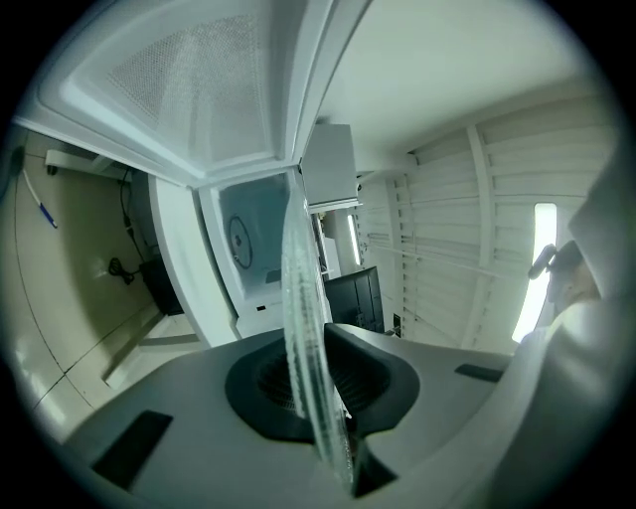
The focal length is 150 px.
Query: If you measured from the camera, would point <271, 220> or point <236, 317> be closer?
A: point <271, 220> B: point <236, 317>
Result: B
Query: Roughly how far is point <218, 215> from point <347, 156> in the actual scene?
A: 123.7 centimetres B: 88.0 centimetres
Result: B
Query: Relative to point <347, 156>, how far back does point <372, 197> sit?
A: 222.0 centimetres B: 102.1 centimetres
Result: A
Query: How far does the camera sit from point <368, 147>?
A: 241.8 centimetres B: 142.0 centimetres
Result: B
Query: Distance of point <186, 249> from camera < 10 centimetres?
A: No B: Yes
Result: A
Query: From the camera, how far is point <218, 215>?
A: 31.4 centimetres B: 20.8 centimetres
Result: A
Query: how far away is point <236, 317> from point <372, 197>
A: 141.9 centimetres B: 517.5 centimetres C: 336.2 centimetres D: 218.4 centimetres
Result: C
